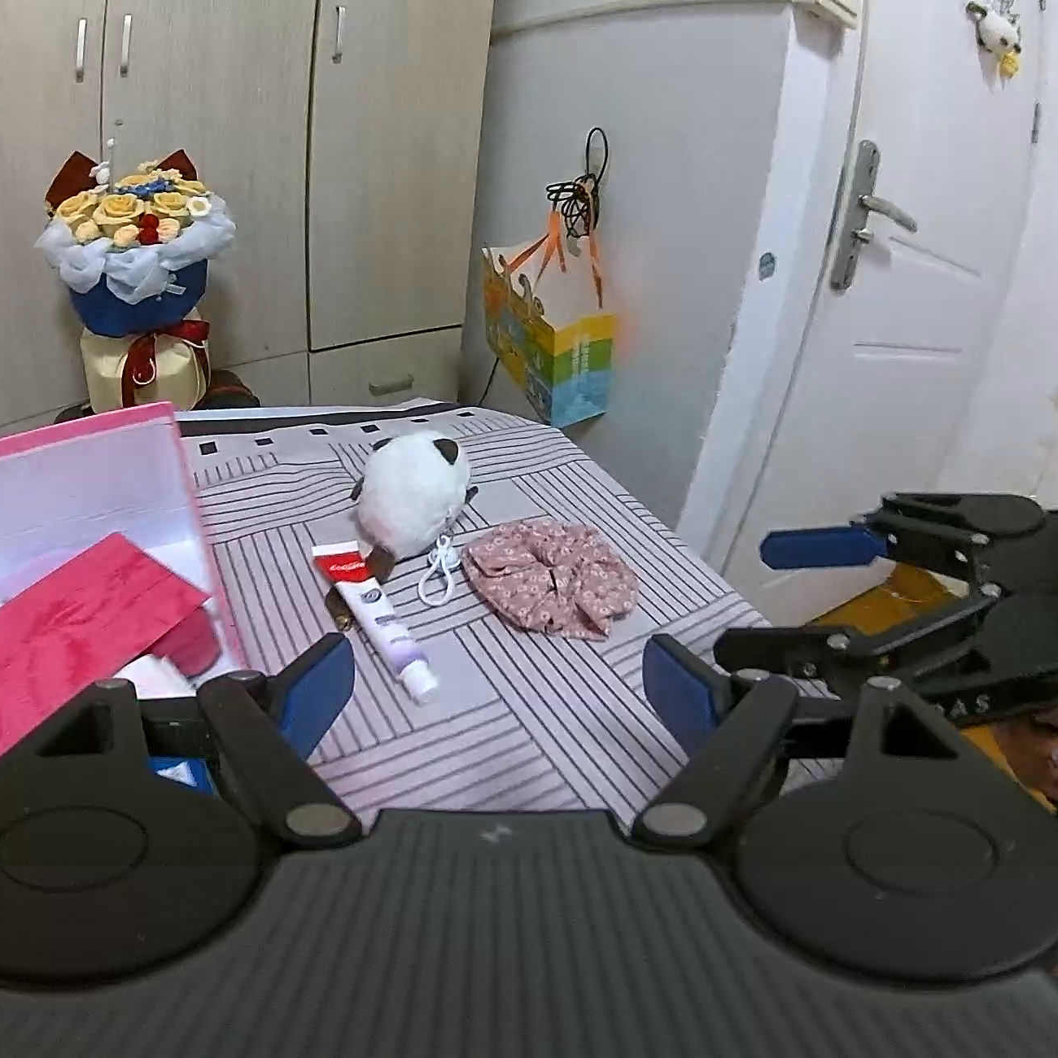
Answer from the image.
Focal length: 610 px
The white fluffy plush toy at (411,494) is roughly seven centimetres across.
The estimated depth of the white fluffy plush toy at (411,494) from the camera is thirty-nine centimetres.
